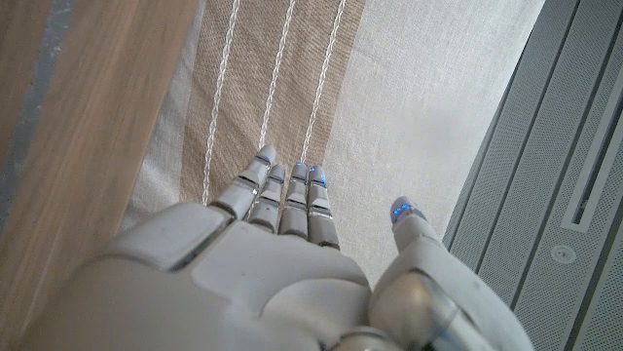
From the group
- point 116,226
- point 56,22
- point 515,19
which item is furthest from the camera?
point 515,19

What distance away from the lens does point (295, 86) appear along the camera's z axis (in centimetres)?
50.8

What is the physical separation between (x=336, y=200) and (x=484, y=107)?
0.521 meters

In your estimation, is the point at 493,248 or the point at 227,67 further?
the point at 493,248

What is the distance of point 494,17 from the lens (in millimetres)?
612

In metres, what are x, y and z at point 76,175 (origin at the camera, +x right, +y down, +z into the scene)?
(-0.298, -0.008, 0.272)

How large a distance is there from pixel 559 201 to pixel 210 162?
1.396 m

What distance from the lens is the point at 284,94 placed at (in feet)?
1.660

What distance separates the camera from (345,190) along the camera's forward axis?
58.9 centimetres

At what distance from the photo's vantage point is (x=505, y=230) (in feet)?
3.588

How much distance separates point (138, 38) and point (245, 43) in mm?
218

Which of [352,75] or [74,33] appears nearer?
[74,33]

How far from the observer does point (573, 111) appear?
3.177 ft

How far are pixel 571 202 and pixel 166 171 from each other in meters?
1.495

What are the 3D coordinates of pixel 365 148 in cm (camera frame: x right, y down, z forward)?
(13.5, -8.6, 58.2)

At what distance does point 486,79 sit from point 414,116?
25.6cm

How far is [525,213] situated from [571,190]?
177 millimetres

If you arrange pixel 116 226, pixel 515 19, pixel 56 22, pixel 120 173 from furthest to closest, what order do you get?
pixel 515 19, pixel 116 226, pixel 120 173, pixel 56 22

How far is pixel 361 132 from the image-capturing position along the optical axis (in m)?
0.571

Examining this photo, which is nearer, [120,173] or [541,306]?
[120,173]

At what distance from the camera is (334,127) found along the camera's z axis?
54.9cm

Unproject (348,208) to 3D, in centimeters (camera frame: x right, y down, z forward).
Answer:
(9.3, 6.3, 60.1)

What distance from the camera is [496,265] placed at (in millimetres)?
1101
